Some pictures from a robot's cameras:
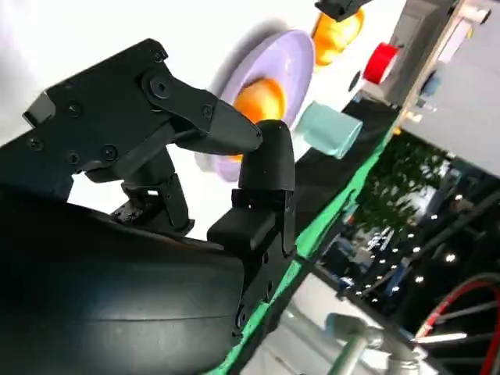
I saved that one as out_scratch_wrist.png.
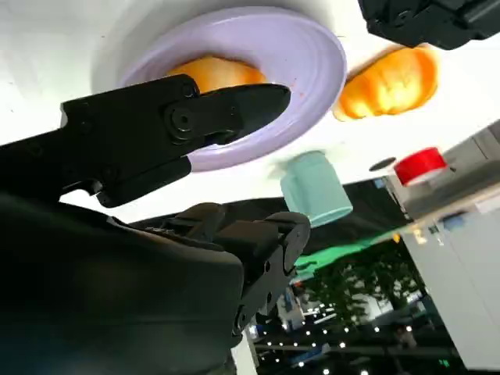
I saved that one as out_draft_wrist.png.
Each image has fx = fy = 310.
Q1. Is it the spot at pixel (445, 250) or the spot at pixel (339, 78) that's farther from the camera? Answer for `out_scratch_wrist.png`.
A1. the spot at pixel (445, 250)

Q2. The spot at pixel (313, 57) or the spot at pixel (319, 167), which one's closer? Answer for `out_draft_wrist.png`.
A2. the spot at pixel (313, 57)

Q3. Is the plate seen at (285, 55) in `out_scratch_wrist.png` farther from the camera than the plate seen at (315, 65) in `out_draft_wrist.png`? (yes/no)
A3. yes

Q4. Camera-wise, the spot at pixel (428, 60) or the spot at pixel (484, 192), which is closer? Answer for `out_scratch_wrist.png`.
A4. the spot at pixel (428, 60)

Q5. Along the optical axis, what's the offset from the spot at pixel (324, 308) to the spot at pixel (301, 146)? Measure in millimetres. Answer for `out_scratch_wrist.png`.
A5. approx. -1008 millimetres

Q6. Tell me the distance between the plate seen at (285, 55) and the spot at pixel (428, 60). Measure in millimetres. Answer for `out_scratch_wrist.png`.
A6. approx. 1843 millimetres

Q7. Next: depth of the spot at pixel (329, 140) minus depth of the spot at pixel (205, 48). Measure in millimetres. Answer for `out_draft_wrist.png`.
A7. approx. 235 millimetres

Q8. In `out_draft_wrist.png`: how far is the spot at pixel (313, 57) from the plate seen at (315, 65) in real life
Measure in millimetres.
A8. approx. 12 millimetres

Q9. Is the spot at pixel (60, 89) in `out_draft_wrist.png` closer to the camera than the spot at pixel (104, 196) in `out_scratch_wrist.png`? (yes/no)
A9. yes

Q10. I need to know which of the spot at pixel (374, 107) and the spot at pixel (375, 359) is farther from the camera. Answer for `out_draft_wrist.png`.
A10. the spot at pixel (375, 359)

